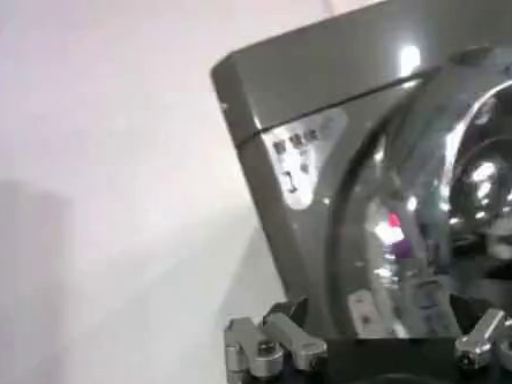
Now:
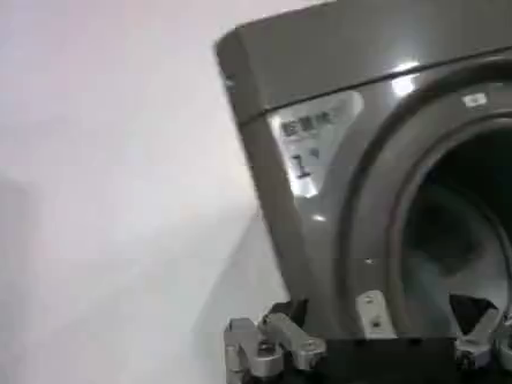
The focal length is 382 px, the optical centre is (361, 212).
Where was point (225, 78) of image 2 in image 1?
[221, 102]
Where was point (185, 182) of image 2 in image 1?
[197, 187]
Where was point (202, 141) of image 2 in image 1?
[211, 146]
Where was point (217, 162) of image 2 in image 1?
[226, 165]
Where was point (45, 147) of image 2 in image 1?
[67, 160]
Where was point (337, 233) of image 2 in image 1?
[327, 241]
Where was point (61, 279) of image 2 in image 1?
[90, 282]
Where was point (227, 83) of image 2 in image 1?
[223, 106]
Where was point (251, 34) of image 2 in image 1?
[246, 59]
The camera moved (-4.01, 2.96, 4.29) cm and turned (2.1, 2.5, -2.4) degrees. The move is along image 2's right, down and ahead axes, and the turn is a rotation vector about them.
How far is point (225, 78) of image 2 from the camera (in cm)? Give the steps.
In image 1: (221, 102)
Lens distortion: small
Without the rotation = (221, 102) rotated by (-2.1, -2.5, 2.4) degrees = (208, 109)
Parallax in y = 109 - 78 = 31 px
Pixels from centre = 109 - 212 = -103 px
Depth = (focal length * move down - pixels from centre * move ahead) / parallax = (382 * 2.96 - (-103) * 4.29) / 31 = (1130.72 - (-441.87)) / 31 = 1572.59 / 31 = 50.7 cm
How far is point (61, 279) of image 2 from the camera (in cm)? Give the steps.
In image 1: (90, 282)
Lens distortion: small
Without the rotation = (90, 282) rotated by (-2.1, -2.5, 2.4) degrees = (59, 287)
Parallax in y = 287 - 279 = 8 px, too small to triangulate
Estimated depth ≈ 102.7 cm
